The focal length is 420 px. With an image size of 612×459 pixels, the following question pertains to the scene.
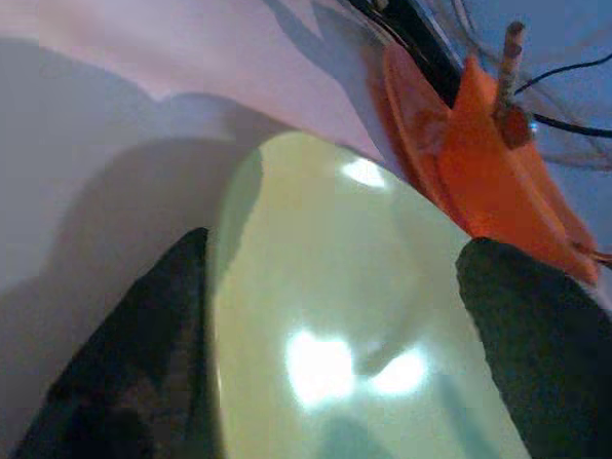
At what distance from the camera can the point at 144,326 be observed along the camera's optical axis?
0.066m

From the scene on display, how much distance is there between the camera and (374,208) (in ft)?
0.582

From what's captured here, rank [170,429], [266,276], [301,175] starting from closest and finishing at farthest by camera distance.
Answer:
[170,429] < [266,276] < [301,175]

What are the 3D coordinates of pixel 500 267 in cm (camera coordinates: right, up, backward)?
(4.0, -0.8, -8.6)

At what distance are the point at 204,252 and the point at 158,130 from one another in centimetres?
5.8

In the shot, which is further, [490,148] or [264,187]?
[490,148]

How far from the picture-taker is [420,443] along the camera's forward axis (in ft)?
0.461

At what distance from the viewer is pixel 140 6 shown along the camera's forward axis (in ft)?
0.479

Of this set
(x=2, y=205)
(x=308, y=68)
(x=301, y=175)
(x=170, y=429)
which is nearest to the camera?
(x=170, y=429)

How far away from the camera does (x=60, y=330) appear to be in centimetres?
8.4

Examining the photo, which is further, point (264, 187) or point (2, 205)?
point (264, 187)

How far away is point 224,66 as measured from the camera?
16.8 cm

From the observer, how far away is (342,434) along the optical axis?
119 mm

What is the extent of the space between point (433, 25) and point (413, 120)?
218mm

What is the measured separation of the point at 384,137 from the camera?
26.2 cm

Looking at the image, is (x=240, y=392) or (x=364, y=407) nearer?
(x=240, y=392)

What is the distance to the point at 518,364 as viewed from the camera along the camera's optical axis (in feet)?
0.255

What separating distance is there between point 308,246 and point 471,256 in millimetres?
58

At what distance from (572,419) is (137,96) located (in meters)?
0.132

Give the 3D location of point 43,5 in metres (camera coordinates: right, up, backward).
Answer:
(-0.073, 0.063, -0.116)

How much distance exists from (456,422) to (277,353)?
0.087 metres

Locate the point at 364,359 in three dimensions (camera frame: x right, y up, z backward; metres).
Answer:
(0.020, -0.044, -0.141)

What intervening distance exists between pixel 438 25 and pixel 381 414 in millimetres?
444
